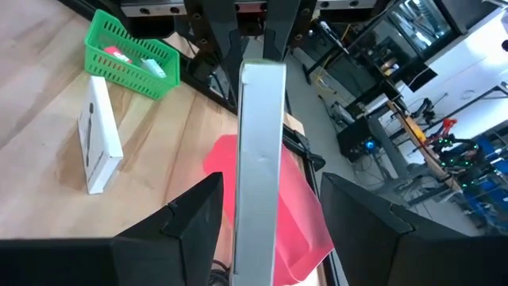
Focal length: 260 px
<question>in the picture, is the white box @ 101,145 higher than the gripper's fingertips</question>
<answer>Yes.</answer>
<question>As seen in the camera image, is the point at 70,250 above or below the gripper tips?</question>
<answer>The point at 70,250 appears below the gripper tips in the camera image.</answer>
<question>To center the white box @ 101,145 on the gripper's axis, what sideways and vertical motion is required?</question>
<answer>You'd move 17.4 cm left and 4.7 cm down.</answer>
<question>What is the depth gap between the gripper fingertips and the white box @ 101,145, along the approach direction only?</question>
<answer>About 15.9 cm, forward only.</answer>
